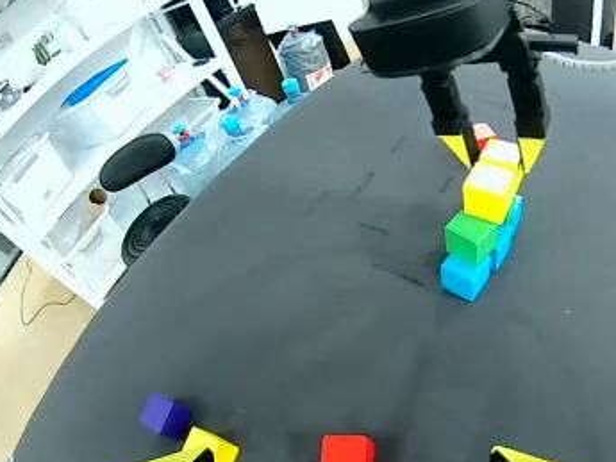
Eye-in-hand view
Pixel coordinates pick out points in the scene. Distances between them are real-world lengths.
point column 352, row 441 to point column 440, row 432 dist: 6.5 centimetres
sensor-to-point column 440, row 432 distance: 22.1 centimetres
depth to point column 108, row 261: 144.9 centimetres
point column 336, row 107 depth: 54.4 centimetres
